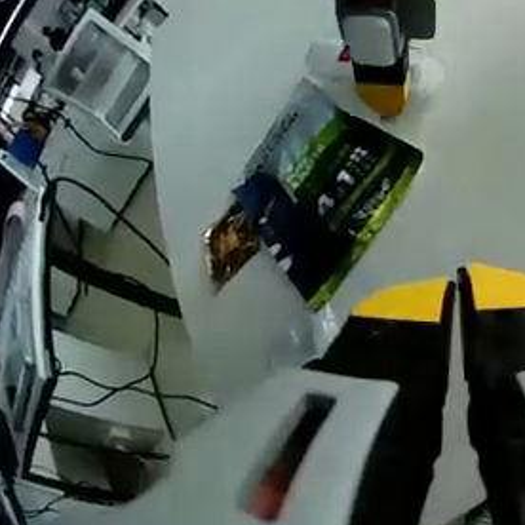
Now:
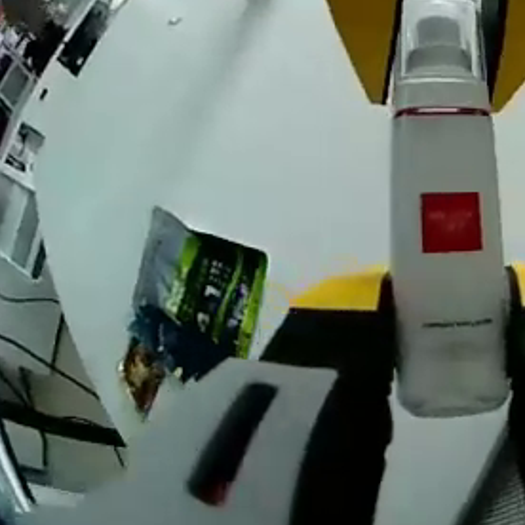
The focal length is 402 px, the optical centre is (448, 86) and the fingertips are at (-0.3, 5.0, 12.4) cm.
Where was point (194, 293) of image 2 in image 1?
[324, 175]
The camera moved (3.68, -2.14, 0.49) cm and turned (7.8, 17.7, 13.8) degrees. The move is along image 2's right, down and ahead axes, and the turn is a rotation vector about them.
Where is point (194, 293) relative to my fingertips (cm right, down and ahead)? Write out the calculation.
Match in image 1: (324, 175)
Lens distortion: too large to triangulate
Depth by eye ≈ 20.6 cm
Right of the camera ≈ -17.3 cm
Down from the camera ≈ 14.1 cm
From the fingertips = (right, down, depth) − fingertips = (-17.3, 14.1, 20.6) − (-0.3, 5.0, 12.4) = (-17.0, 9.1, 8.2) cm
Is that point where the fingertips would close? no
